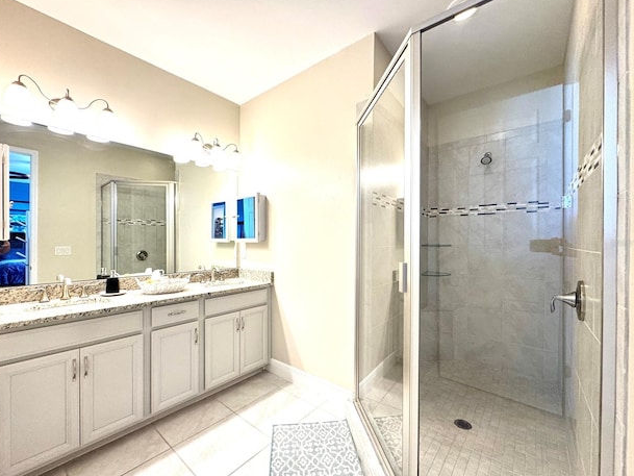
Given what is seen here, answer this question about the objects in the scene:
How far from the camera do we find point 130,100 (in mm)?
2131

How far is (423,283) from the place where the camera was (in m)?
1.24

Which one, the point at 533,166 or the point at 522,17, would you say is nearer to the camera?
the point at 522,17

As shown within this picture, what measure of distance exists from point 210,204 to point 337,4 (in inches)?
74.1

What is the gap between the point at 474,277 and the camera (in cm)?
222

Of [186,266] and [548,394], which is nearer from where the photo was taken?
[548,394]

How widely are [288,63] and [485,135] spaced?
171 centimetres

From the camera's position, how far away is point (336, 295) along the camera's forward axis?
2.05m

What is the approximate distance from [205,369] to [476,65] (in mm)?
3045

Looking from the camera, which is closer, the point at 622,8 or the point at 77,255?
the point at 622,8

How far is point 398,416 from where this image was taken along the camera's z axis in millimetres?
1306

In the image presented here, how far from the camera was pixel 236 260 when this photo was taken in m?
2.79

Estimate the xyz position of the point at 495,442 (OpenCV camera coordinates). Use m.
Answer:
(1.01, 1.16, 1.50)

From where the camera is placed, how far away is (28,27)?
1689 mm

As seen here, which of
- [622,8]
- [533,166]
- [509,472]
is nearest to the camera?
[622,8]

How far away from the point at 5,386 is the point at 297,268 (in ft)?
5.62

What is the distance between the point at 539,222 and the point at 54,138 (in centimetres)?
340

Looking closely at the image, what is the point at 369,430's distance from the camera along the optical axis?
151cm

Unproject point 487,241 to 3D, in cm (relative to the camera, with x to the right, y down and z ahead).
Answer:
(138, 3, 216)

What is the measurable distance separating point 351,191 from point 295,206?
1.87 feet

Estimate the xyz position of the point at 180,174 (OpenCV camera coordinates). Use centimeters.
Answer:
(-122, -57, 242)

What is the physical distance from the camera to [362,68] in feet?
6.39

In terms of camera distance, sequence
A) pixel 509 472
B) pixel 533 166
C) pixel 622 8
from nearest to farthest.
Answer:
pixel 622 8, pixel 509 472, pixel 533 166
